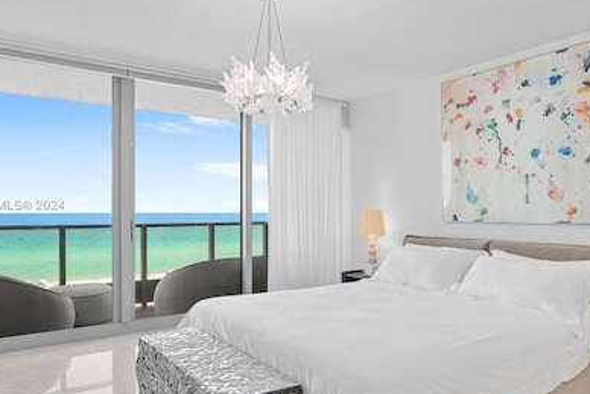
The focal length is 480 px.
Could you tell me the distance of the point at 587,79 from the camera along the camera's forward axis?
3352 mm

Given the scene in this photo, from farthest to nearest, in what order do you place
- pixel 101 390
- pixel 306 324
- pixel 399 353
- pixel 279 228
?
pixel 279 228, pixel 101 390, pixel 306 324, pixel 399 353

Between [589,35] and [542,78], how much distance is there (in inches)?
17.4

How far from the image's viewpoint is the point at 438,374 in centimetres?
195

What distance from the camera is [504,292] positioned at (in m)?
3.10

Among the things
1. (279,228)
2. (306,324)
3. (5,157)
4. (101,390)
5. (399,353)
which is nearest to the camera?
(399,353)

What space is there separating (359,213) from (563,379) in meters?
3.54

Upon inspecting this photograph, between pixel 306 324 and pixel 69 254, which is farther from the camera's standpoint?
pixel 69 254

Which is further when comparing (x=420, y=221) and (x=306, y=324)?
(x=420, y=221)

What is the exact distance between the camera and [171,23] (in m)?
3.66

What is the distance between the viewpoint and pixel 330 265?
19.0 ft

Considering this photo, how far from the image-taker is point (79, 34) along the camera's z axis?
3969mm

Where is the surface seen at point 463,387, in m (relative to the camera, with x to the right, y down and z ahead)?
(0.72, 0.82, 1.97)

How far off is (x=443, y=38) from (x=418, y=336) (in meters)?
2.45

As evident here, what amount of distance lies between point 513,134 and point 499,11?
3.71 ft

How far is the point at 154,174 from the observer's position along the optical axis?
5.01m

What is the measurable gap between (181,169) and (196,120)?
1.79ft

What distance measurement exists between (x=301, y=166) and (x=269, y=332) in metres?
3.26

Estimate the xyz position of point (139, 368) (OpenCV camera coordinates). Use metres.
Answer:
(-0.89, 1.00, 2.91)

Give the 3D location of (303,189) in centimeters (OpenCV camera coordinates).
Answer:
(12, -8, 560)

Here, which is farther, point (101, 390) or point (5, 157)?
point (5, 157)

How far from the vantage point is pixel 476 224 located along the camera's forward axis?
13.9 ft

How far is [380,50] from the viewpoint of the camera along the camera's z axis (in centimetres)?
406
